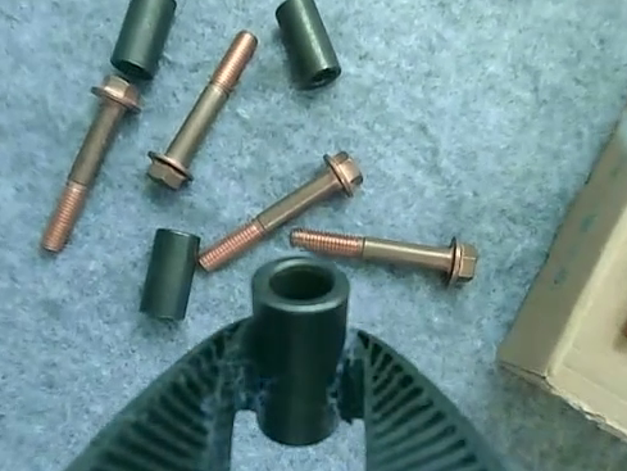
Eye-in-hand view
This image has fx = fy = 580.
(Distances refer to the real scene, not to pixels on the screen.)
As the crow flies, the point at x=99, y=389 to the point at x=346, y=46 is 176 mm.
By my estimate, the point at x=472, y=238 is 242 mm from the camera.
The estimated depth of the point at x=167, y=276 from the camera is 226 mm.
